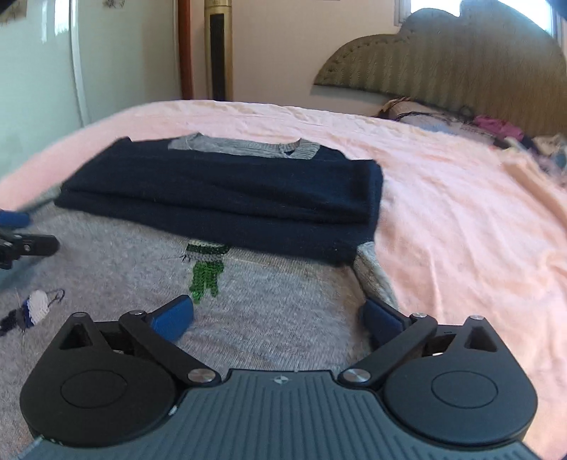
**Question:** Estimate, in the real 3D scene, the distance from point (263, 237) to point (224, 58). Use cm.
**Answer:** 116.1 cm

**Question:** How far is the bed @ (460, 219) located from point (354, 87)? Use cm.
**Answer:** 113.6 cm

**Question:** What's the straight distance from point (340, 213) over to point (387, 52)? Use cm.
**Answer:** 121.0 cm

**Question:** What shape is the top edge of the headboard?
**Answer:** Curved and scalloped.

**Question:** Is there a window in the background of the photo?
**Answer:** Yes, at the top right.

**Question:** Please tell me the depth of the bed @ (460, 219) as seen from the camera. Use cm.
**Answer:** 21.2 cm

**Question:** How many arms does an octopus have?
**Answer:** An octopus has eight arms.

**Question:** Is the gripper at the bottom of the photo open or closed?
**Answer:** It is open.

